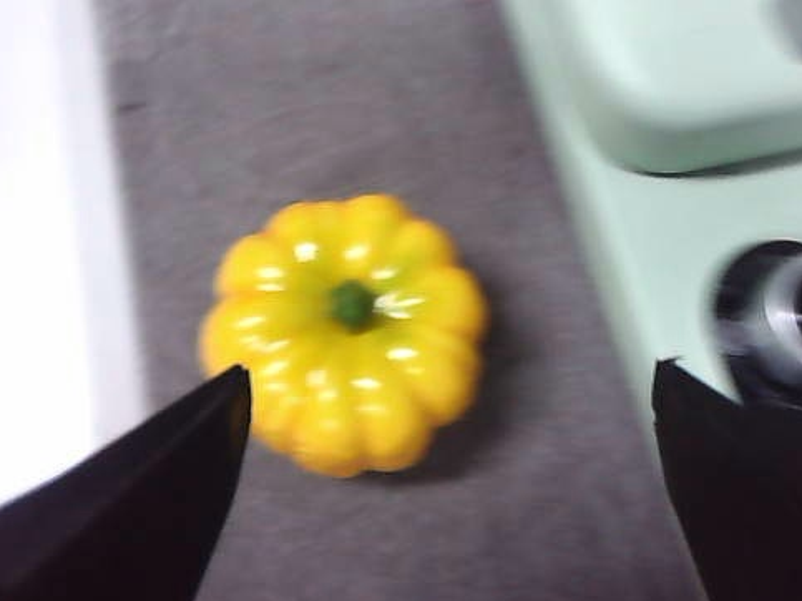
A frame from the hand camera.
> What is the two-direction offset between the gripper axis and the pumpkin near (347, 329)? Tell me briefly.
It's 1.2 in left and 1.3 in down.
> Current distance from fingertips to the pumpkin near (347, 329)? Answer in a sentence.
The Euclidean distance from the gripper fingertips to the pumpkin near (347, 329) is 3.5 in.
